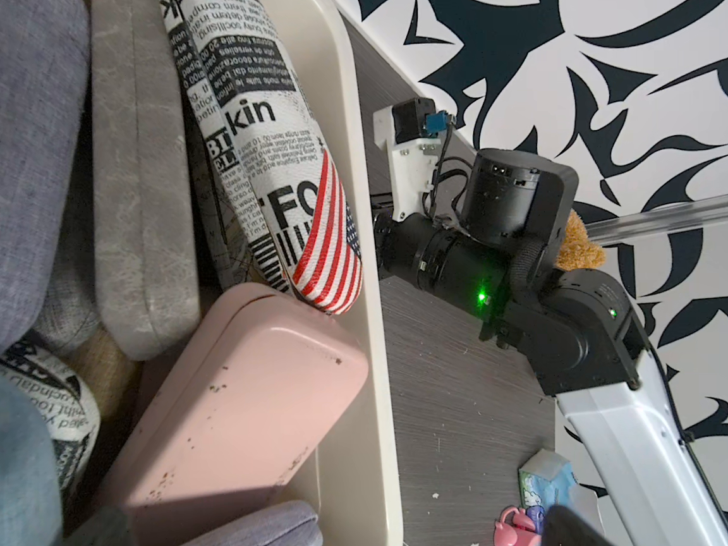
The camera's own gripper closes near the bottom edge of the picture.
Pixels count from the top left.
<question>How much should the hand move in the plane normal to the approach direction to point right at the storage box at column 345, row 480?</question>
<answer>Right 1.1 centimeters, down 10.7 centimeters.</answer>
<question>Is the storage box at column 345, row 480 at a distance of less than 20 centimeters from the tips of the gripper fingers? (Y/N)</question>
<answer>Y.</answer>
